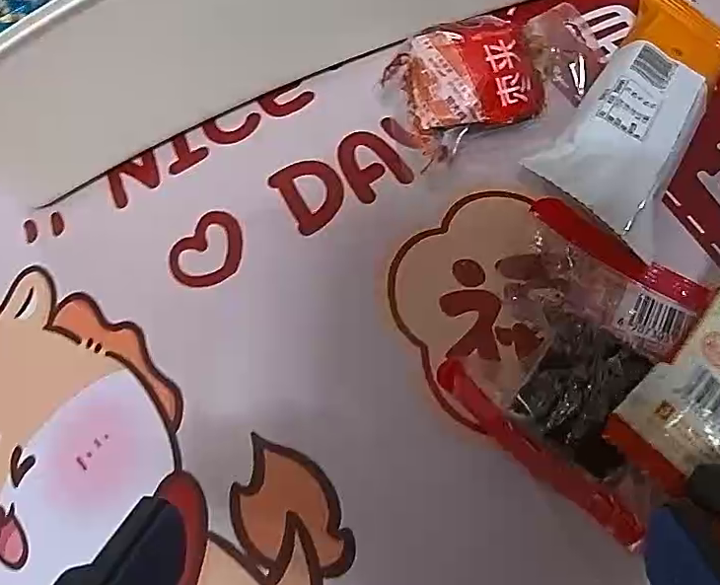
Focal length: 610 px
- How far is pixel (507, 206) located from pixel (296, 46)? (Unit: centimeters)
- About 10.2 centimeters apart.
- What's the z-distance of pixel (285, 22) from the camera? (Unit: centimeters)
- 20.8 centimeters, roughly.
- Pixel (31, 533) — depth? (Unit: centimeters)
- Maybe 17.7 centimeters.
- Checking: how far is pixel (296, 46) from my camera right now? (Unit: centimeters)
- 22.1 centimeters, roughly.
- Estimate the distance from the camera to pixel (507, 206). (Unit: centimeters)
- It's 20.2 centimeters away.
- is pixel (197, 54) closer than 49 centimeters to the camera
Reply YES or NO.
- YES
- From where this photo was taken, how far away is pixel (581, 0)? (Unit: centimeters)
- 24.5 centimeters, roughly.
